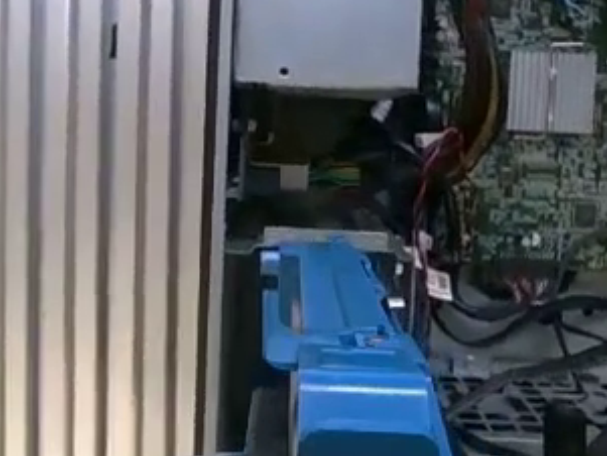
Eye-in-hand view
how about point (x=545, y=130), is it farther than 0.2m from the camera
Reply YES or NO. YES.
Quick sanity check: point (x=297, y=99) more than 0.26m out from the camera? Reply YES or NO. YES.
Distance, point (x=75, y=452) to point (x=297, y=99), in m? Roughly 0.262m.
